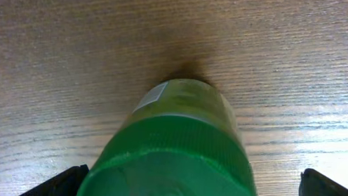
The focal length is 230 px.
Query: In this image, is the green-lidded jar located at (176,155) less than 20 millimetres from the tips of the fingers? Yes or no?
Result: No
